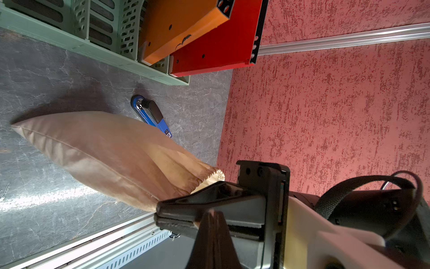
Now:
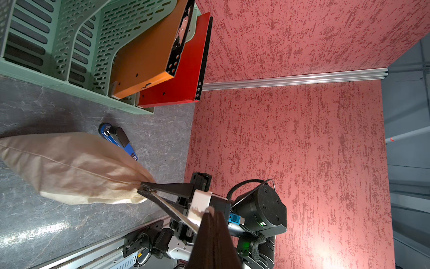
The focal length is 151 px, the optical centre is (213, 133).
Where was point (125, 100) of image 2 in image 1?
[158, 67]
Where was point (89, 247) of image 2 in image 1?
[129, 220]
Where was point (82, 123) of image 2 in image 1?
[113, 94]
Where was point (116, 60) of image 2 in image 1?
[144, 15]
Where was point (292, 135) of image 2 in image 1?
[361, 115]
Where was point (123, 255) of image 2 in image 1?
[160, 228]
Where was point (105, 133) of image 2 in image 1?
[137, 107]
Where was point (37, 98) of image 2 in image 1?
[62, 64]
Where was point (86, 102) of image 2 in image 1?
[115, 69]
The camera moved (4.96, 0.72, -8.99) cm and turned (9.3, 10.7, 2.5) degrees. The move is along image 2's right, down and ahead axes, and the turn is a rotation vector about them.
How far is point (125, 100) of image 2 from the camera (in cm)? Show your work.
Match in image 1: (158, 67)
Lens distortion: small
Without the rotation = (158, 67) rotated by (-9.3, -10.7, -2.5) degrees = (125, 93)
Shift in y = 93 - 100 = -7 px, too small to triangulate
Estimated depth ≈ 46.8 cm
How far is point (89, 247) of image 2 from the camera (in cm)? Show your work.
Match in image 1: (129, 220)
Lens distortion: small, but non-square pixels can throw off triangulation
Estimated depth ≈ 43.7 cm
